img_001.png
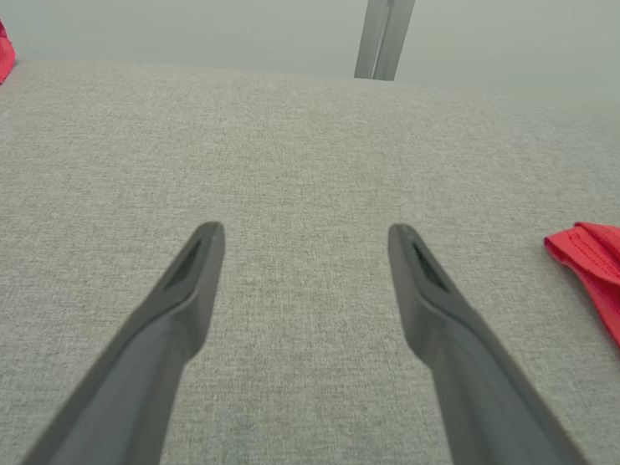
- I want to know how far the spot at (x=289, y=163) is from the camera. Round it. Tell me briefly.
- It's roughly 11 in from the lens.
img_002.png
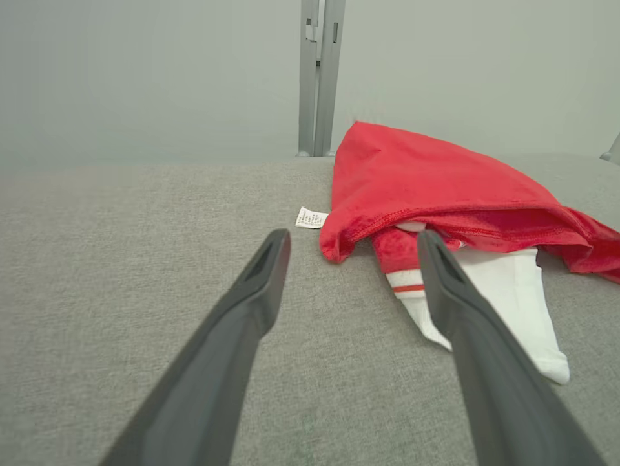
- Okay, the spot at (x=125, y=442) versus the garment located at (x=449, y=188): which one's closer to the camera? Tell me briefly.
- The spot at (x=125, y=442) sits closer.
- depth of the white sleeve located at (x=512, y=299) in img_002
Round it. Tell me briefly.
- About 9 in.
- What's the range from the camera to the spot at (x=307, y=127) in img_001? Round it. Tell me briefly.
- The spot at (x=307, y=127) in img_001 sits about 12 in away.
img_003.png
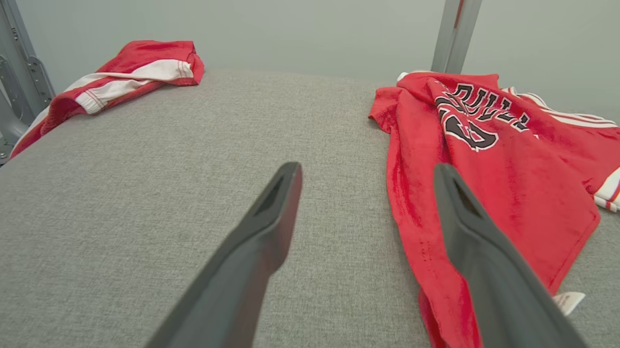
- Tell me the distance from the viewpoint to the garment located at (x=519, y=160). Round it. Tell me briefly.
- It's about 10 in away.
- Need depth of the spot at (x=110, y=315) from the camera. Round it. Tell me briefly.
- The camera is 8 in from the spot at (x=110, y=315).
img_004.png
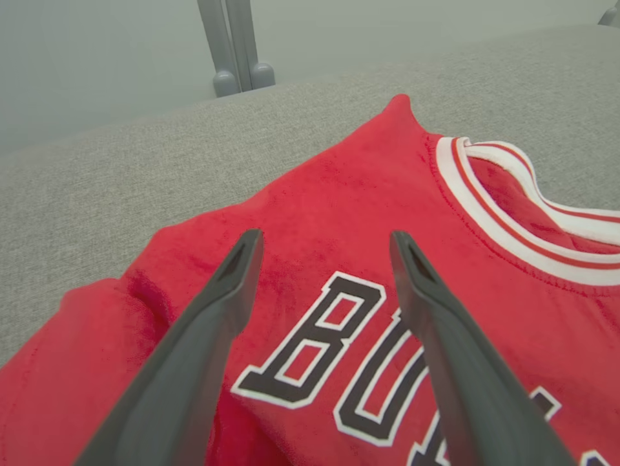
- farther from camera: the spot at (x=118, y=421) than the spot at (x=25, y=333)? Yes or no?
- No.
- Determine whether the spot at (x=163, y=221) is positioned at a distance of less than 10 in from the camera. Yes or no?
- Yes.
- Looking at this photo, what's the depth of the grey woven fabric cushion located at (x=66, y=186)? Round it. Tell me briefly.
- Its depth is about 8 in.
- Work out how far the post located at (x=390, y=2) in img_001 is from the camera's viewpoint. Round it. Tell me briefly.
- Maybe 26 in.
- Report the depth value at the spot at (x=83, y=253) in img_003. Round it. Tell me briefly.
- Around 9 in.
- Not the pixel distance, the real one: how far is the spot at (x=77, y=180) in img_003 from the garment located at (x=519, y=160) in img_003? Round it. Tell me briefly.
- Approximately 15 in.
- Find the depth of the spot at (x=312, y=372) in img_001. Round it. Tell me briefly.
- 7 in from the camera.
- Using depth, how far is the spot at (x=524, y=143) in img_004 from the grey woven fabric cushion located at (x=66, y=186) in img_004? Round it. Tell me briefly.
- About 13 in apart.
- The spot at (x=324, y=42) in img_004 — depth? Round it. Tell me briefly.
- Around 22 in.
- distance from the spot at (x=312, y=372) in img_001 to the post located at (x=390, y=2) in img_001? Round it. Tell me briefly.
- Roughly 26 in.
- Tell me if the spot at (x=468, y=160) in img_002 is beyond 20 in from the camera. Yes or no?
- No.
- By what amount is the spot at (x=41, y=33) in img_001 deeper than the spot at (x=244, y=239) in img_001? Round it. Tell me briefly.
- The spot at (x=41, y=33) in img_001 is 16 in farther back.
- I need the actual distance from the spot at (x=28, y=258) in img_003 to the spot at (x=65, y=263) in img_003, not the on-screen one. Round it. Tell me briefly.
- I get 1 in.
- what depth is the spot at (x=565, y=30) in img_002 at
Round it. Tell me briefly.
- Roughly 26 in from the viewpoint.
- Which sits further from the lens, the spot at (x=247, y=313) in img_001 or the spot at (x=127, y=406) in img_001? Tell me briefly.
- It's the spot at (x=247, y=313) in img_001.
